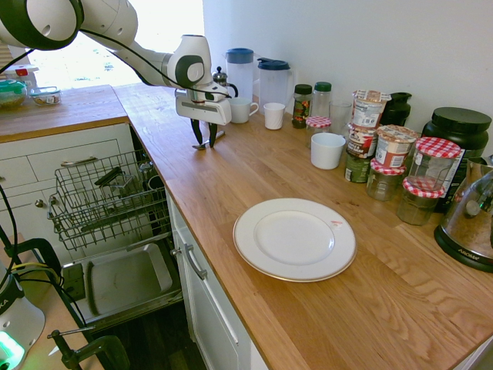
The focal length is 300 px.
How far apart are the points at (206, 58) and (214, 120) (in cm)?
18.3
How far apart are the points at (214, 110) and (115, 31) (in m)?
0.381
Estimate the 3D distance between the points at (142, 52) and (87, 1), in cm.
28.0
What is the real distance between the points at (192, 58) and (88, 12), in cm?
29.5
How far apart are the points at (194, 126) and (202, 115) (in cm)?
6.8
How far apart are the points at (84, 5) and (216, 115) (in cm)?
45.9
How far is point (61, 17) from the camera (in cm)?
42.5
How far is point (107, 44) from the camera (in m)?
0.598
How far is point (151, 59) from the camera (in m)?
0.792
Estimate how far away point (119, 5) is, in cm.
55.6
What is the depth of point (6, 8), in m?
0.392
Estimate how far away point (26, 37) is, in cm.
41.7
